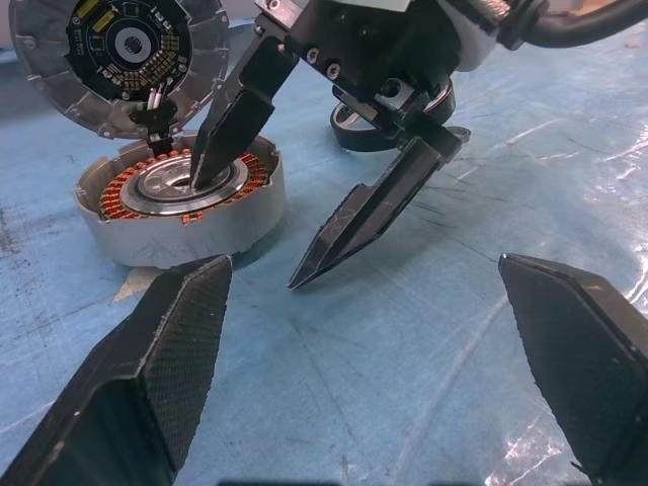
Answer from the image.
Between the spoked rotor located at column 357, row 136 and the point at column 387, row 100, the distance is 12 cm.
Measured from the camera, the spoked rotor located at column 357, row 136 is 25 cm away.
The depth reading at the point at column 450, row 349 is 14 cm.
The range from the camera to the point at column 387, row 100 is 14 cm.
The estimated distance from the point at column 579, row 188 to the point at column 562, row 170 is 2 cm.
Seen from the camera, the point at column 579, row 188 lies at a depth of 21 cm.
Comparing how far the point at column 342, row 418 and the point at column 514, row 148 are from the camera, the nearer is the point at column 342, row 418.
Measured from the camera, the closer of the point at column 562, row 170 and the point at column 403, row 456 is the point at column 403, row 456.
